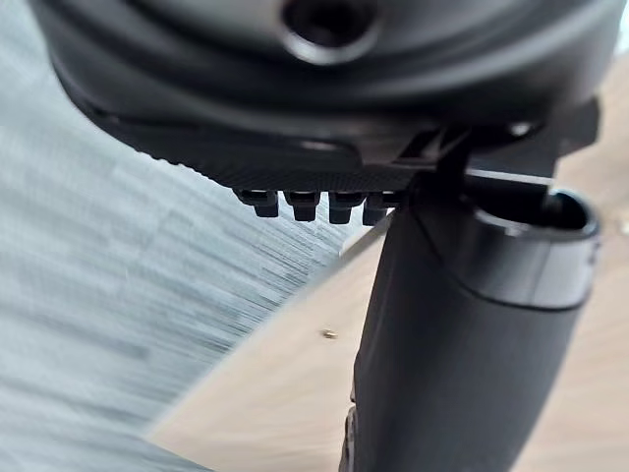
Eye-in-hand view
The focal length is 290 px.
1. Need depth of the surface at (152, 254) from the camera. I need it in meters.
0.761
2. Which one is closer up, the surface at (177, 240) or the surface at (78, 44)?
surface at (78, 44)
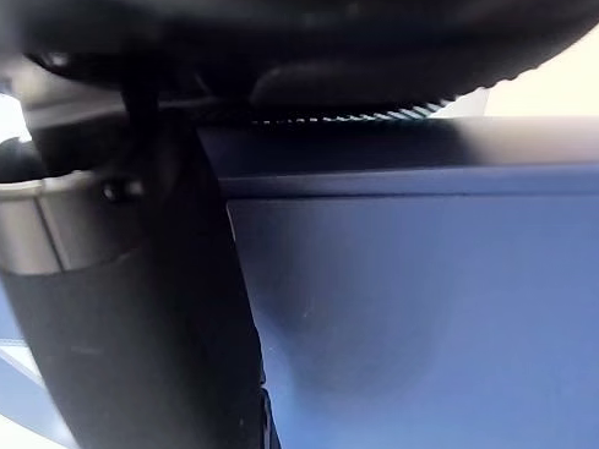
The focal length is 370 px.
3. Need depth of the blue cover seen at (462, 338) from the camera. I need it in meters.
0.088
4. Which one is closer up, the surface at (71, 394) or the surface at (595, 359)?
surface at (71, 394)
